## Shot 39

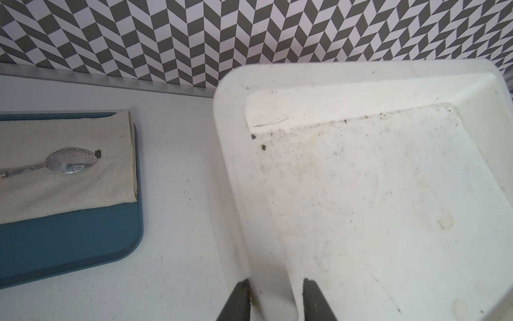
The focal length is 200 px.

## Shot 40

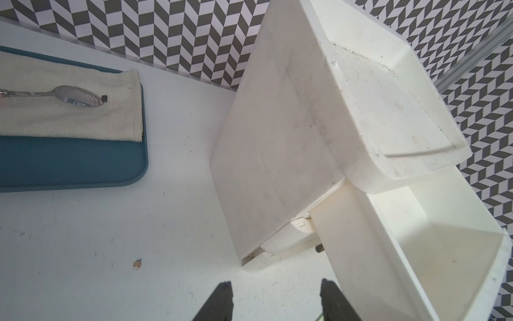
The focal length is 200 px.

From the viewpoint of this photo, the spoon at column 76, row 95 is 33cm away.
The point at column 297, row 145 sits 17cm from the camera.
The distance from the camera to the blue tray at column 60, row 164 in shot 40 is 28cm.
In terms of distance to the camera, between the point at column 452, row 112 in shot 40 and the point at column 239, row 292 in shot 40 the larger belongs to the point at column 452, row 112 in shot 40.
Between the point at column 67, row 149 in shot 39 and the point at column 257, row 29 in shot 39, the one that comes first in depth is the point at column 67, row 149 in shot 39.
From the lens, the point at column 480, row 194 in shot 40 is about 55cm away.
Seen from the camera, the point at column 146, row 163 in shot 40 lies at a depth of 32cm.
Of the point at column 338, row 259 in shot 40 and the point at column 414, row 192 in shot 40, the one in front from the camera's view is the point at column 338, row 259 in shot 40.
